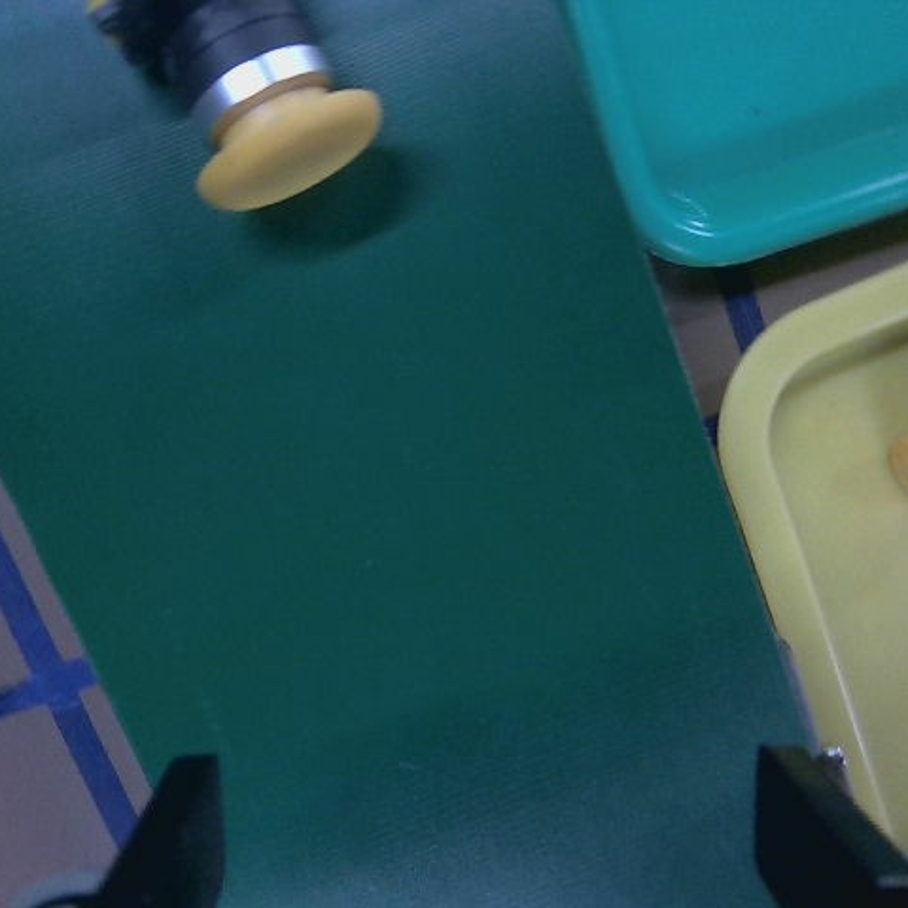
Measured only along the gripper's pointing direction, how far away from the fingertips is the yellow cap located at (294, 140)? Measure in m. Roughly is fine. ~0.02 meters
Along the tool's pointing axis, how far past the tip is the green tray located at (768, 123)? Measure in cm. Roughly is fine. ~10 centimeters
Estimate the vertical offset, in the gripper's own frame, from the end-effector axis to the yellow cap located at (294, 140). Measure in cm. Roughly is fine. 12 centimeters up
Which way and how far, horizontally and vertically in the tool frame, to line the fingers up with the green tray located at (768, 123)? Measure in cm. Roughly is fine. 9 centimeters to the right; 14 centimeters up
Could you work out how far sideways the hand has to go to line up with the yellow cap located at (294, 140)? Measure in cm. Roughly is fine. 4 centimeters to the left
